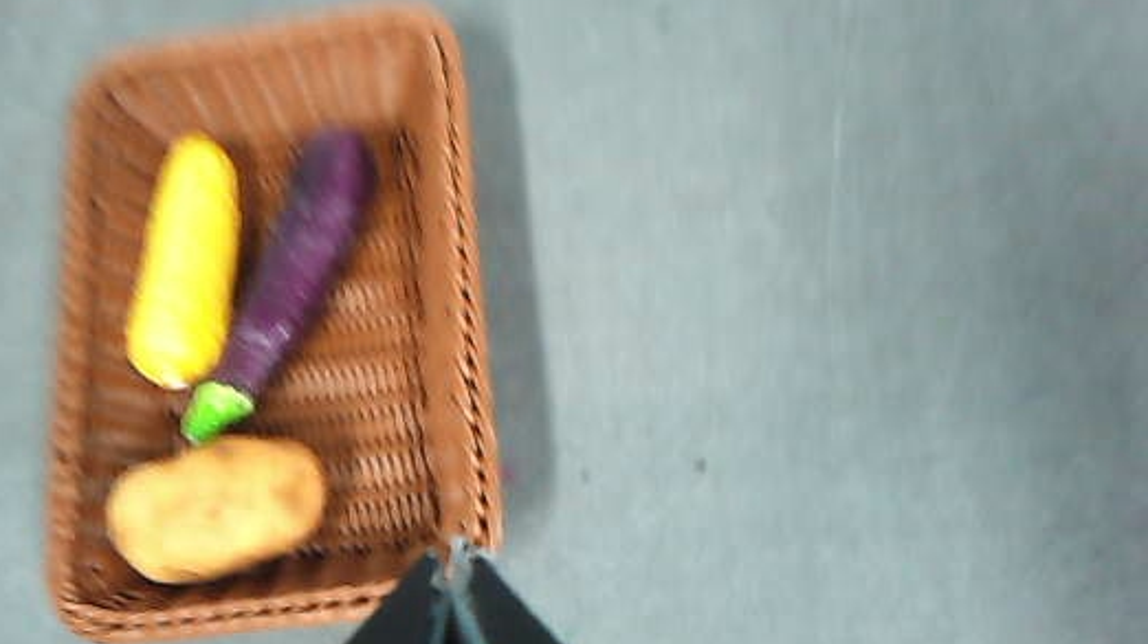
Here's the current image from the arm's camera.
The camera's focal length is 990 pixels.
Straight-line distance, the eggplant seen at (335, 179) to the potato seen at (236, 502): 6.5 inches.
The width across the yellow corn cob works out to 1.7 inches.
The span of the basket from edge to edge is 7.7 inches.
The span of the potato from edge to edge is 2.1 inches.
